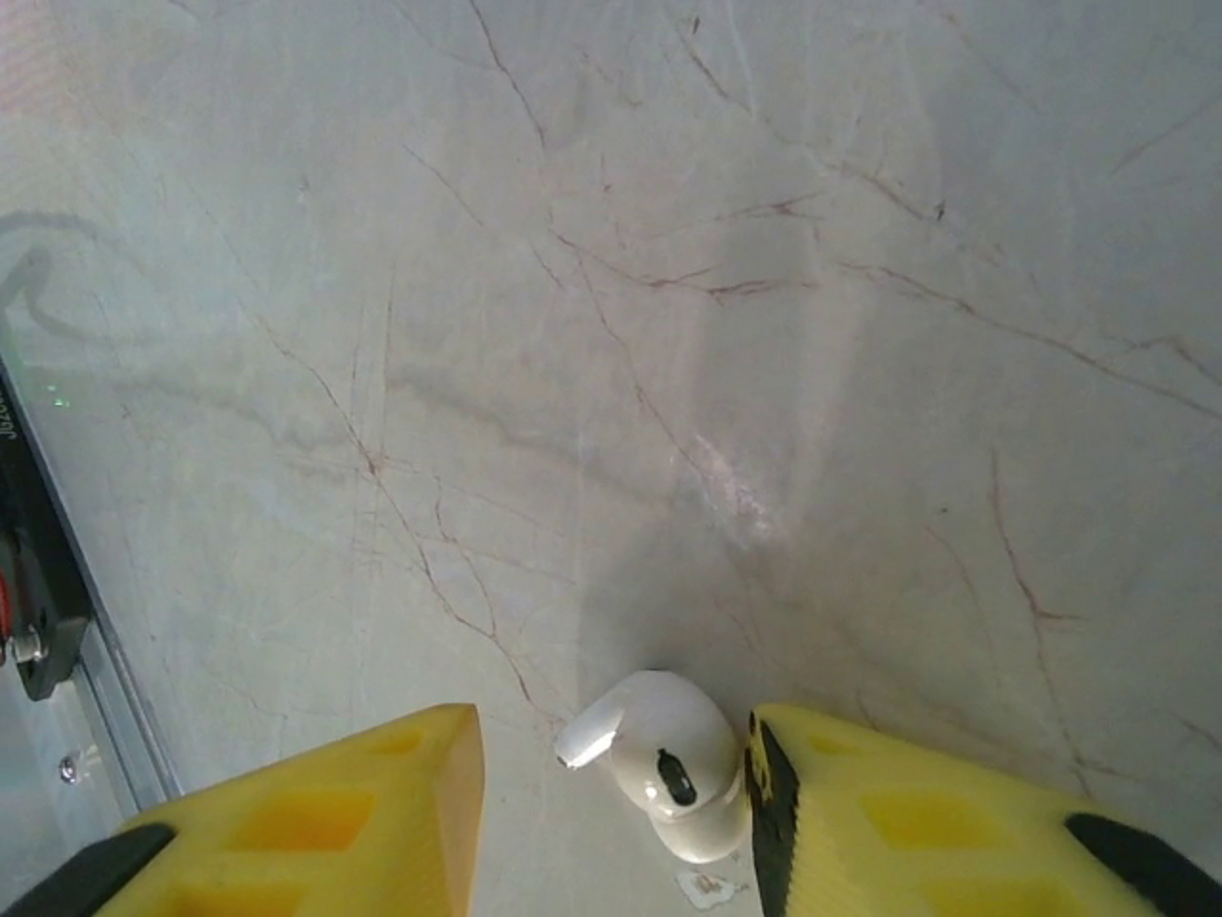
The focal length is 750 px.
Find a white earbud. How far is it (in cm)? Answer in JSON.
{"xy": [673, 749], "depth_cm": 9.0}
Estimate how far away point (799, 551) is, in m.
0.088
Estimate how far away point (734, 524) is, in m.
0.093
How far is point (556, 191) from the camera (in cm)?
10.4
